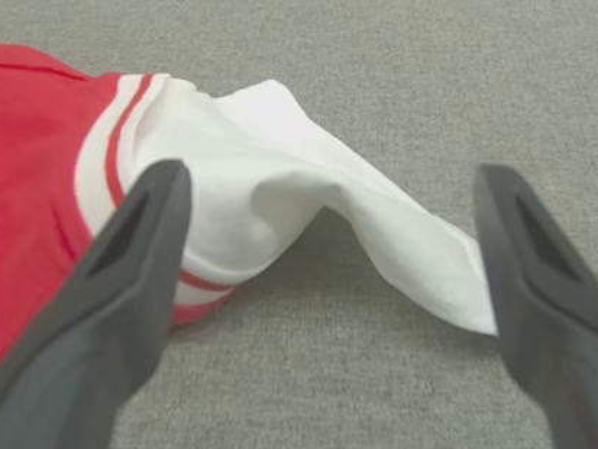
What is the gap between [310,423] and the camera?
0.584 feet

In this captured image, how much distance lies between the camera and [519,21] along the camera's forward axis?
12.39 inches

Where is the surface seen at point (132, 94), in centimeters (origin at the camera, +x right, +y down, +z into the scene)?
(-5.2, -4.0, 21.8)

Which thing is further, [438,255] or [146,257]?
[438,255]

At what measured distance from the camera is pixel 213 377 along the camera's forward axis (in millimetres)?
187

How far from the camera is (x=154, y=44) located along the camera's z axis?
298 mm

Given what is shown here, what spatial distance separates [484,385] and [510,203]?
0.326 ft

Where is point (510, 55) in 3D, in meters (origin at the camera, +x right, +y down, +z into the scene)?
(0.089, -0.070, 0.292)

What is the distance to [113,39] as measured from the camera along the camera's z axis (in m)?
0.300

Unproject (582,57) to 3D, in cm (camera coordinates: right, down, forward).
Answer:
(11.9, -7.0, 29.0)

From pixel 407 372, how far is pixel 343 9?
0.635ft

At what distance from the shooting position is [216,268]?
0.584ft

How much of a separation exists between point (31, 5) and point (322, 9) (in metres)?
0.141

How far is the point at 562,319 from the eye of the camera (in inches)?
3.18

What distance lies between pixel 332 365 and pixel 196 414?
0.117ft

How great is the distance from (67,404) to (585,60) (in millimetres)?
271

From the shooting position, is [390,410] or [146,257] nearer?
[146,257]

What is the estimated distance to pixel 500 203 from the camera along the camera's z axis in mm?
96

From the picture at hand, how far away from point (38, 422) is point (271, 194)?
0.333 feet

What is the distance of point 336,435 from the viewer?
177 mm
